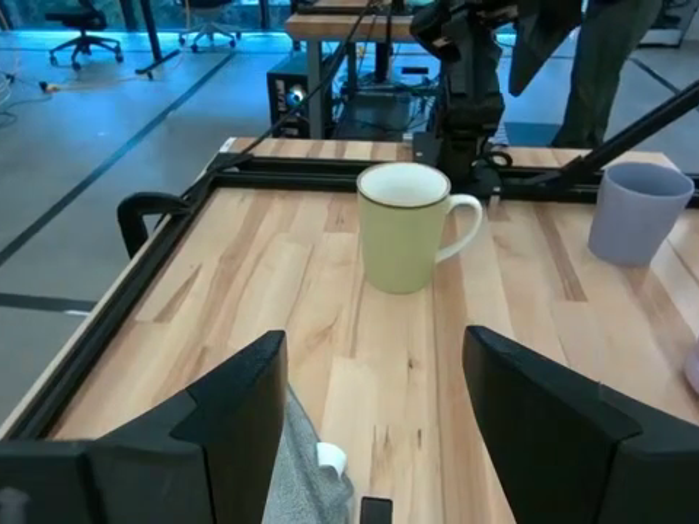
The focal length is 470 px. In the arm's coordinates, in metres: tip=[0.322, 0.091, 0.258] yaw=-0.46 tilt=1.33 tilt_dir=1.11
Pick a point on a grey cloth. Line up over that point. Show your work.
Grey cloth: pixel (310, 495)
Going straight down, the gripper lands: below the image
Gap right in the image ≈ -0.032 m
Gap up in the image ≈ 0.109 m
Image right, in the arm's axes = (cos(yaw), sin(yaw)) = (cos(-0.46), sin(-0.46)) = (0.896, -0.444)
Image up, in the arm's axes = (-sin(yaw), cos(yaw)) = (0.444, 0.896)
Move = gap right * image right + gap up * image up = -0.032 * (0.896, -0.444) + 0.109 * (0.444, 0.896) = (0.020, 0.112) m
Goal = tip + move = (0.322, 0.091) + (0.020, 0.112) = (0.342, 0.203) m
Length of the move = sqrt(0.020^2 + 0.112^2) = 0.114 m
Lined up before the move (within 0.02 m)? 0.114 >= 0.02, so no
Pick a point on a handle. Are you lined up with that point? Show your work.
Handle: pixel (459, 198)
Going straight down, the gripper lands: below the image
Gap right in the image ≈ 0.121 m
Gap up in the image ≈ 0.367 m
Image right, in the arm's axes = (cos(yaw), sin(yaw)) = (cos(-0.46), sin(-0.46)) = (0.896, -0.444)
Image up, in the arm's axes = (-sin(yaw), cos(yaw)) = (0.444, 0.896)
Move = gap right * image right + gap up * image up = 0.121 * (0.896, -0.444) + 0.367 * (0.444, 0.896) = (0.271, 0.275) m
Goal = tip + move = (0.322, 0.091) + (0.271, 0.275) = (0.593, 0.366) m
Length of the move = sqrt(0.271^2 + 0.275^2) = 0.386 m
Lined up (within 0.02 m)? 0.386 >= 0.02, so no
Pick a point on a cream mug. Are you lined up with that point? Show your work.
Cream mug: pixel (407, 201)
Going straight down, the gripper lands: below the image
Gap right in the image ≈ 0.066 m
Gap up in the image ≈ 0.364 m
Image right, in the arm's axes = (cos(yaw), sin(yaw)) = (cos(-0.46), sin(-0.46)) = (0.896, -0.444)
Image up, in the arm's axes = (-sin(yaw), cos(yaw)) = (0.444, 0.896)
Move = gap right * image right + gap up * image up = 0.066 * (0.896, -0.444) + 0.364 * (0.444, 0.896) = (0.221, 0.297) m
Goal = tip + move = (0.322, 0.091) + (0.221, 0.297) = (0.543, 0.388) m
Length of the move = sqrt(0.221^2 + 0.297^2) = 0.370 m
Lined up (within 0.02 m)? 0.370 >= 0.02, so no
